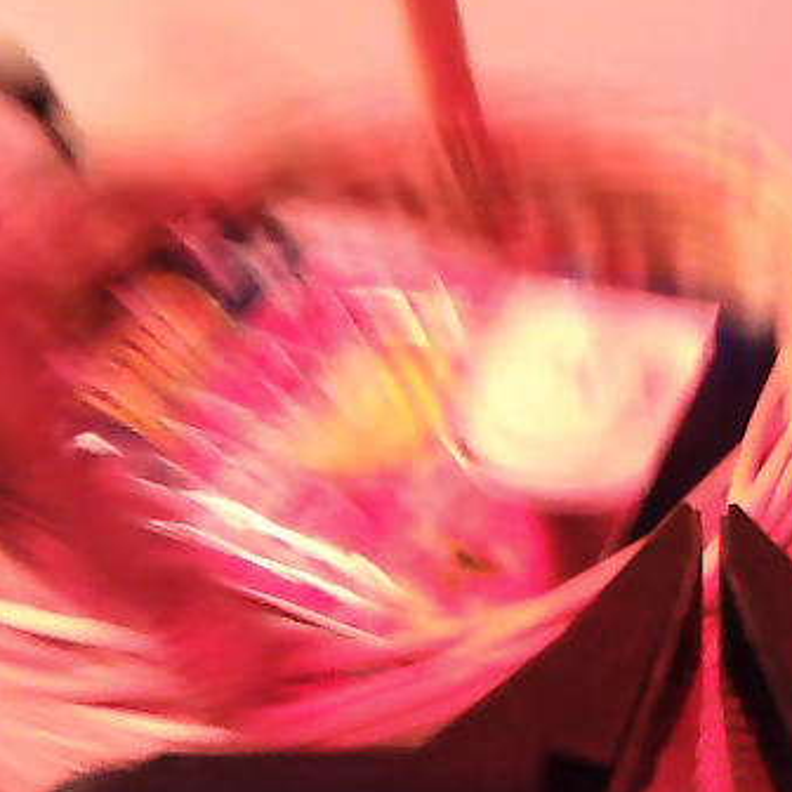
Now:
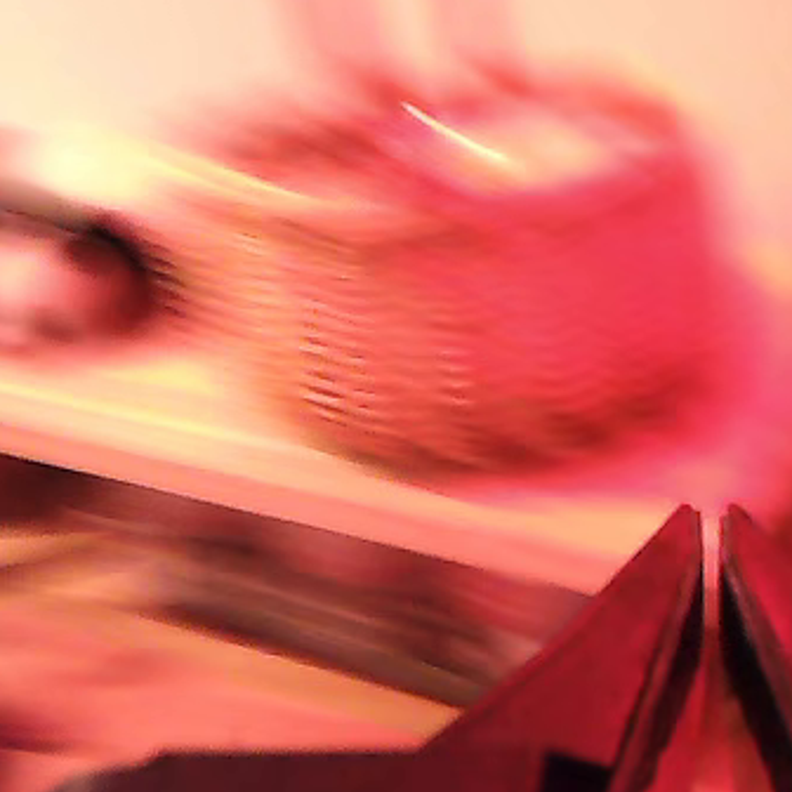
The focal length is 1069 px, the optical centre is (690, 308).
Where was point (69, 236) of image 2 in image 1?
out of view
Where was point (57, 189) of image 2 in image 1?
out of view
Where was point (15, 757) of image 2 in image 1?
out of view
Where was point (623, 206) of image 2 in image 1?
hidden
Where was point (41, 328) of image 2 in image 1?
out of view
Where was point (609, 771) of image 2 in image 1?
on the gripper
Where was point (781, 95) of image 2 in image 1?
out of view
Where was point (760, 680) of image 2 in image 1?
on the gripper
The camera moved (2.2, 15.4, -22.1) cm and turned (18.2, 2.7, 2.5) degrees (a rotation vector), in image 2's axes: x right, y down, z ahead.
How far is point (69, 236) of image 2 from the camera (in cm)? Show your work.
In image 1: out of view, so can't triangulate
Estimated depth ~ 54.5 cm
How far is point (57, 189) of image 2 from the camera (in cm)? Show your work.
In image 1: out of view, so can't triangulate
Estimated depth ~ 59.0 cm
